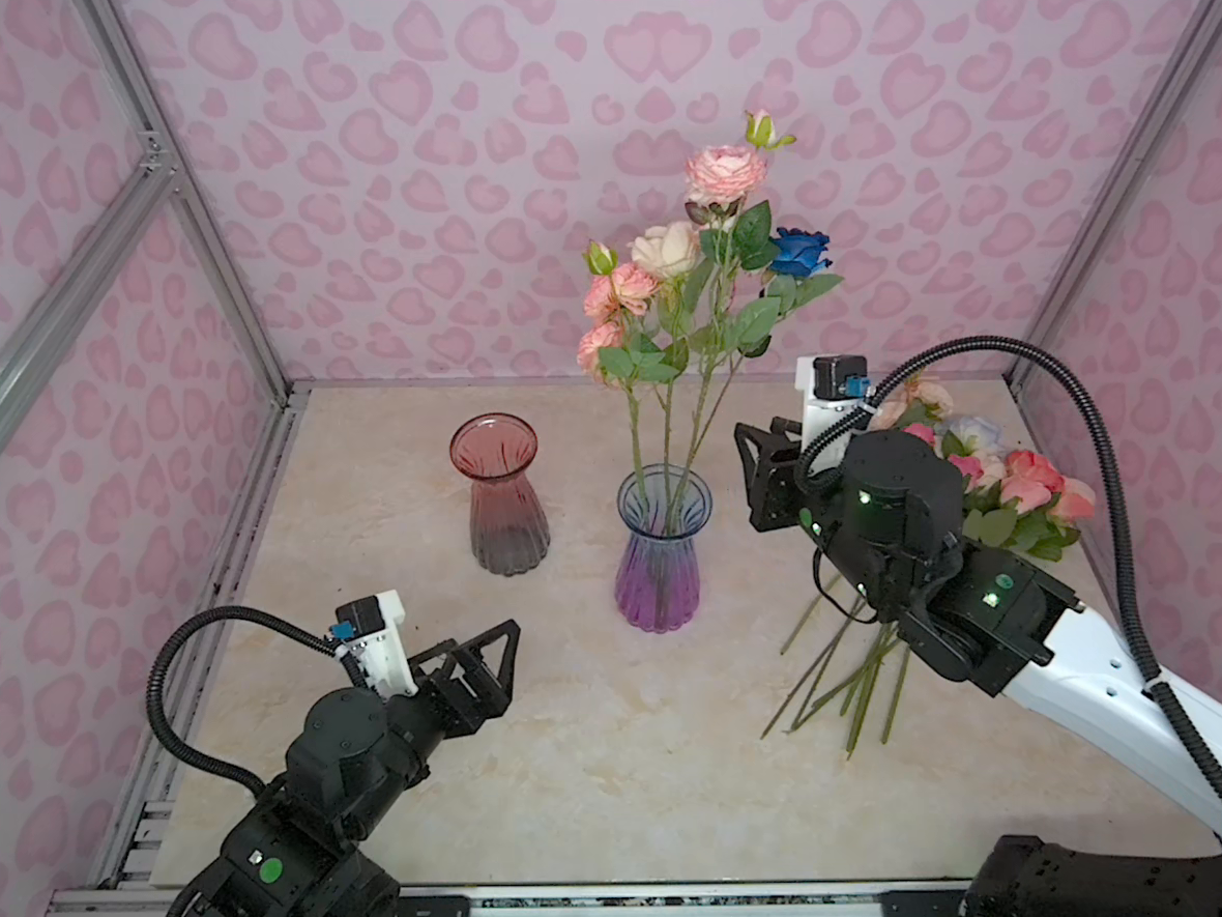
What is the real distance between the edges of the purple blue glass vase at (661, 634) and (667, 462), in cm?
23.7
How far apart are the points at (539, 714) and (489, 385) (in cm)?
55.1
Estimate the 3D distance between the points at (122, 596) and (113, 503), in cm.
11.0
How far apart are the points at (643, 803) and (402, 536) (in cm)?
47.0
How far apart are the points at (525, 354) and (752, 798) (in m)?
0.72
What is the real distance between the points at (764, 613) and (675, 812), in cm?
26.6
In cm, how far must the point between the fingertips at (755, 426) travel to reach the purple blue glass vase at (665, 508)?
20.8
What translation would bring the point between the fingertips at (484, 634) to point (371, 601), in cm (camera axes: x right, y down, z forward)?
-8.3, -4.8, -8.4
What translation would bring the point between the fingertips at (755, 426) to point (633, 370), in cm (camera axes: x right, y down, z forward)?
-10.7, -5.7, 6.8
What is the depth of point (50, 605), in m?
0.78
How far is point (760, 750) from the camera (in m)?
0.87
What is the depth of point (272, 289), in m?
1.13
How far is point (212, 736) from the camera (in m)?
0.90
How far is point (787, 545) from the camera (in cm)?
104.4
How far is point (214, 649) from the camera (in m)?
0.97
